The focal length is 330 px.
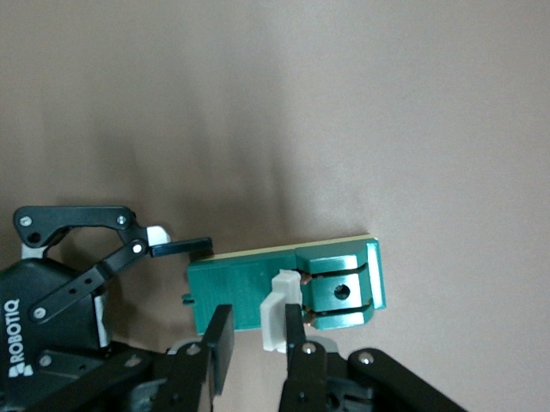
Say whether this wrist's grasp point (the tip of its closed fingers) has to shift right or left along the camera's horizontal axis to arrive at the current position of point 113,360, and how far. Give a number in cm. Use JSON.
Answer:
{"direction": "left", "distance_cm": 4.4}

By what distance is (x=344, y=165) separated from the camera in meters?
0.228

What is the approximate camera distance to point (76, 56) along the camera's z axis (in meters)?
0.229

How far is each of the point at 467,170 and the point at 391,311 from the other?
11.0cm

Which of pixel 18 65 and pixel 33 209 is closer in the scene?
pixel 33 209

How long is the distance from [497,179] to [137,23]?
0.270 metres

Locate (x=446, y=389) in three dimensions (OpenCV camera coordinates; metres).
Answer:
(0.119, 0.128, 0.231)

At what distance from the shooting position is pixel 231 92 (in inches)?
8.98

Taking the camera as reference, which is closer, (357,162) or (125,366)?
(125,366)

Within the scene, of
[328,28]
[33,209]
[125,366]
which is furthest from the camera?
[328,28]

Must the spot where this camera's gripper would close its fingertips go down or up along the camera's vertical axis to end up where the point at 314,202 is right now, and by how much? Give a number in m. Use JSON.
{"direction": "up", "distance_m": 0.063}

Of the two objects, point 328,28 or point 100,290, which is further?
point 328,28

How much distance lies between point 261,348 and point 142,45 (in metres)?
0.227

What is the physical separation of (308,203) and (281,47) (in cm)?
10.9

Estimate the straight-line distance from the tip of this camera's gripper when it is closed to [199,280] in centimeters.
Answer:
5.5

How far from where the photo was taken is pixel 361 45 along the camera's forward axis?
22.5 centimetres

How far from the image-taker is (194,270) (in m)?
0.203

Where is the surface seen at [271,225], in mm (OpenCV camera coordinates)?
(-4, 12, 230)

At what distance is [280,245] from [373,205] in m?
0.069

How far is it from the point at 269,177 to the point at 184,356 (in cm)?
13.9

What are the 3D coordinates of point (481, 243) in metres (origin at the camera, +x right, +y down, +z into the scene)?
(0.141, 0.025, 0.228)

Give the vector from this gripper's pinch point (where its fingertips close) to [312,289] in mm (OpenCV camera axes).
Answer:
(30, -14, 20)

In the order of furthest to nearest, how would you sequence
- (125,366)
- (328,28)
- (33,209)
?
(328,28) > (33,209) > (125,366)

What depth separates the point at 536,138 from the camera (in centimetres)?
22.5

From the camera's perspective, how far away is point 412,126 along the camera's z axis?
0.742 feet

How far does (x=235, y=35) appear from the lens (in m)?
0.227

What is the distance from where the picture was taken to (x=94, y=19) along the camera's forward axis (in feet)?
0.750
